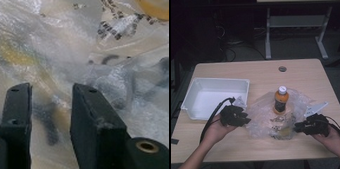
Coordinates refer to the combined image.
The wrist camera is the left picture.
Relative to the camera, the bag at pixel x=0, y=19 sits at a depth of fifteen centimetres.
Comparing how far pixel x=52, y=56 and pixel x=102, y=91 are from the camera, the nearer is pixel x=102, y=91.
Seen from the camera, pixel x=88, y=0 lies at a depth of seventeen centimetres.
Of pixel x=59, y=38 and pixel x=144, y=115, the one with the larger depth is pixel x=59, y=38.
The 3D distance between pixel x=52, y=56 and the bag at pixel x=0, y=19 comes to four centimetres.
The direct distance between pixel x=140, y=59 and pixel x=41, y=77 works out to five centimetres.
